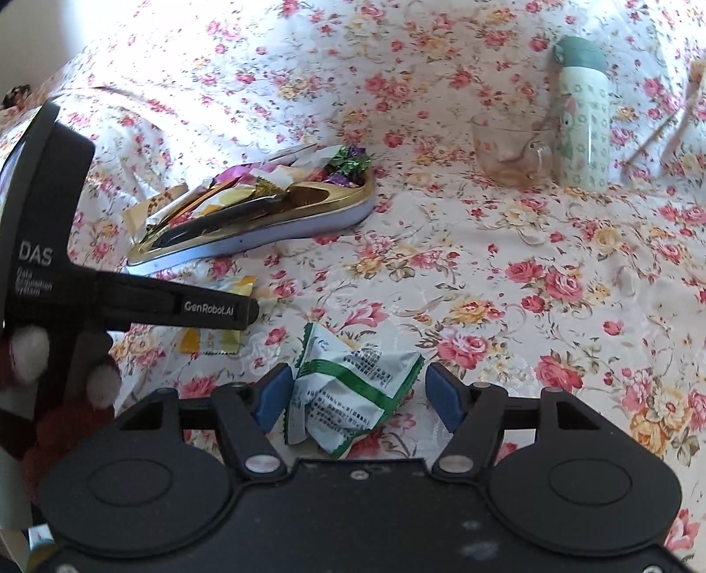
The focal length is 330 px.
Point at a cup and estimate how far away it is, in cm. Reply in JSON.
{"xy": [516, 146], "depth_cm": 32.7}
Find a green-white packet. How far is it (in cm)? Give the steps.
Pixel: (347, 390)
Opposite edges: (295, 382), (394, 409)
Size in the image = sqrt((394 - 295)^2 + (409 - 382)^2) = 103 px
Actual size: about 4.1 cm
Distance from the camera = focal length * actual size / size in the image = 330 * 4.1 / 103 = 13.1 cm
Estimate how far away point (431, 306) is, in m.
0.21
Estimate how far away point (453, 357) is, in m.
0.17
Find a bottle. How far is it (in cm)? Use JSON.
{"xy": [584, 128], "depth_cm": 27.3}
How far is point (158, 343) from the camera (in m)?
0.23
